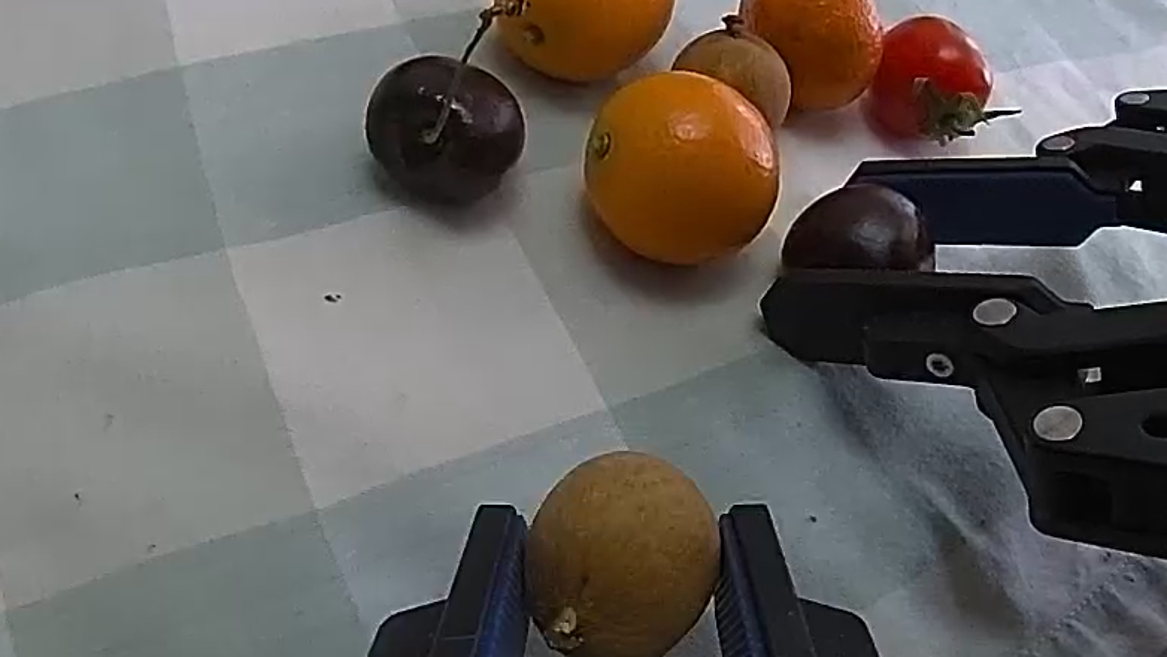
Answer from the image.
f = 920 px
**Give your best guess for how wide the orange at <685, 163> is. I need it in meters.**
0.036 meters

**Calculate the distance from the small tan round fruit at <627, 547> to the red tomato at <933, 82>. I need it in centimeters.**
15.0 centimeters

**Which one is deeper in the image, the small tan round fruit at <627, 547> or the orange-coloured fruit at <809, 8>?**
the orange-coloured fruit

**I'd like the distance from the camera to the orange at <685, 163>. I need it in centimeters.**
16.2 centimeters

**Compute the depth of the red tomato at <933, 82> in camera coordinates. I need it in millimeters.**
208 millimeters

